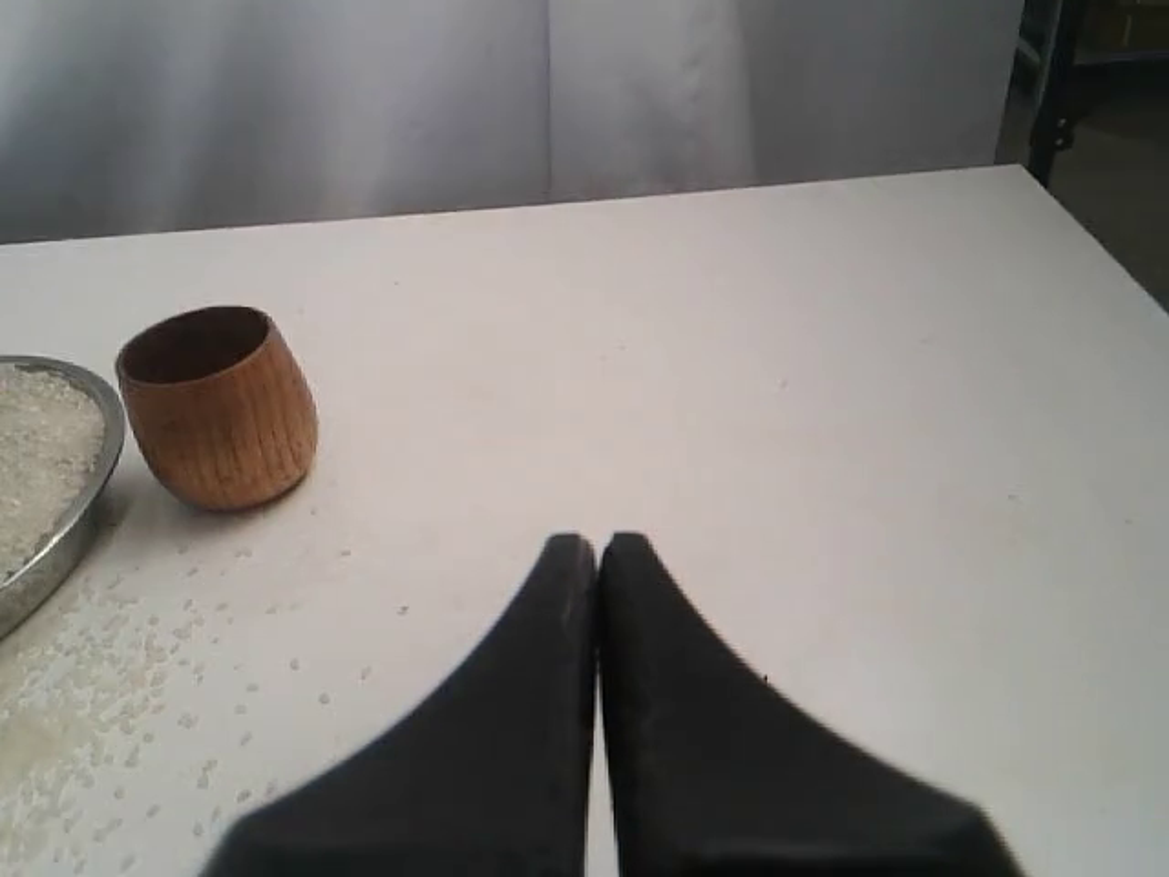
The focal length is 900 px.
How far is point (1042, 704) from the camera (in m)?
0.309
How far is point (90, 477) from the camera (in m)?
0.391
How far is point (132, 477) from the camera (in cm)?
44.1
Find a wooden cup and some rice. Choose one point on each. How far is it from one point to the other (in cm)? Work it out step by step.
Wooden cup: at (221, 410), depth ≈ 37.8 cm
Rice: at (50, 424), depth ≈ 42.2 cm
Difference across the image ≈ 9.7 cm
Depth difference = 42.2 − 37.8 = 4.4 cm
Distance = √(difference across the image² + depth difference²) = √(9.7² + 4.4²) = 10.7 cm
